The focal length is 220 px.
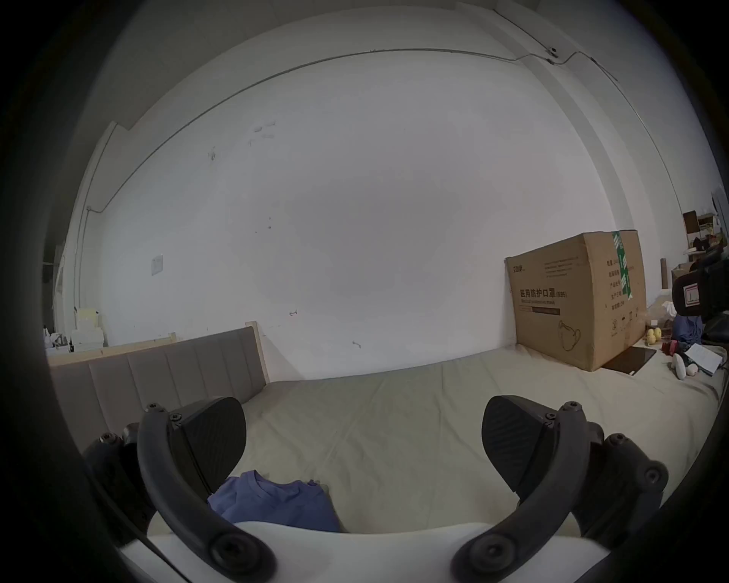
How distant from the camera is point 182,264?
126.3 cm

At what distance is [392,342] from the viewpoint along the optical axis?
3.661 ft

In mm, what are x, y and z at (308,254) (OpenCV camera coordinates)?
(-318, -211, 1168)

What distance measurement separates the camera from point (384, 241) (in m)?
1.130

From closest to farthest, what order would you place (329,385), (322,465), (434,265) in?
(322,465) < (329,385) < (434,265)

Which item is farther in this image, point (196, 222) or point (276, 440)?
point (196, 222)

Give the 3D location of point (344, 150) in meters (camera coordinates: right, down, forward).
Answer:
(-0.127, -0.891, 1.165)

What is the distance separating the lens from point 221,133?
1.279 meters

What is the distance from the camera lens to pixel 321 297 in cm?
115.7

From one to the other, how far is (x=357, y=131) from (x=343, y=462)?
5.440ft

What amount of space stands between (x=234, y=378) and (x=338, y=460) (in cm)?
70.2

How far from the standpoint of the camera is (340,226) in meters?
1.155

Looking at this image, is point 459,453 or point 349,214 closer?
point 459,453

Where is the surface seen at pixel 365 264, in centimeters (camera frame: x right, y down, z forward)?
(0.4, -14.6, 113.8)

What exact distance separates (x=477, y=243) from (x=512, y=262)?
22.5cm

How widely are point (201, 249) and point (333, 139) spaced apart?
1.203 m

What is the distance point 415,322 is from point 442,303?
0.572 ft

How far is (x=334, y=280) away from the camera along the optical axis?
1152mm

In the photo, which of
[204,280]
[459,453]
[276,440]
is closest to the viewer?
[459,453]

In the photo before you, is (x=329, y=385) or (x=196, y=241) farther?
(x=196, y=241)

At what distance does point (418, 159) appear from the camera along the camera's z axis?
1120 millimetres

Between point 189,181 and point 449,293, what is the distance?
221.2 centimetres

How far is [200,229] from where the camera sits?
1255 millimetres
